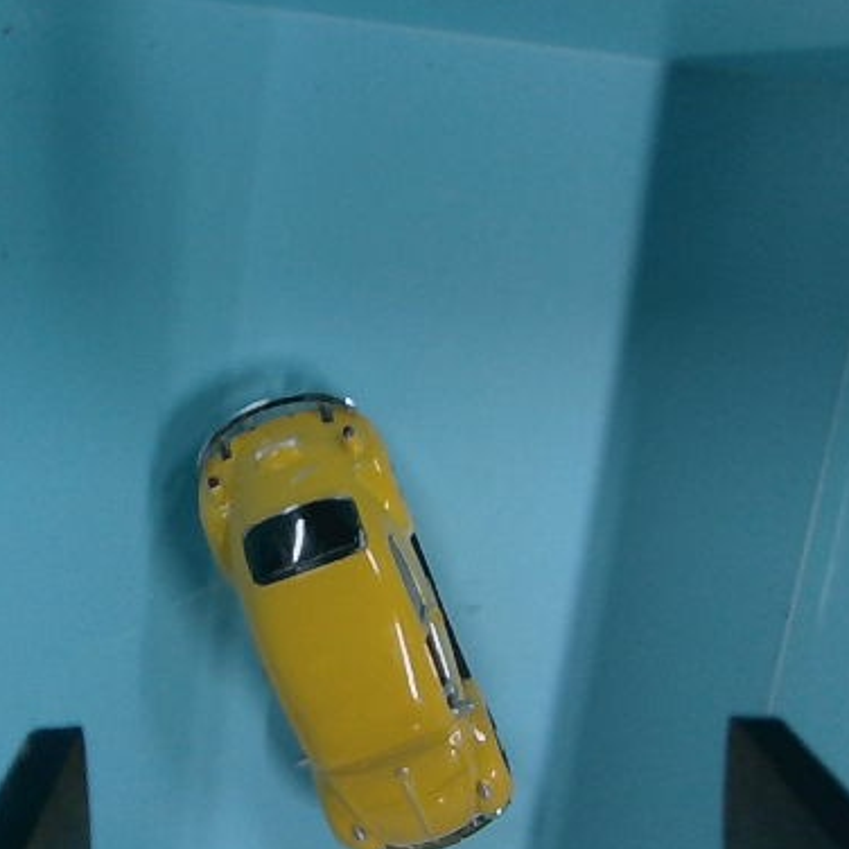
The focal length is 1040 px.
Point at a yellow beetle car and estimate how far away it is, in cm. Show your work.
Location: (303, 511)
Edges: (260, 402), (436, 847)
Span in pixels = sqrt((436 - 260)**2 + (847 - 402)**2) = 479 px
Physical span ~ 11.8 cm
Distance from the camera = focal length * physical span / span in pixels = 1040 * 11.8 / 479 = 25.6 cm
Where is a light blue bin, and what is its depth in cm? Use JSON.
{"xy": [635, 184], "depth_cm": 25.8}
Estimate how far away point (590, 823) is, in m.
0.291
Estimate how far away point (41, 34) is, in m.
0.248
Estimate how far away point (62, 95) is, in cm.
25.1
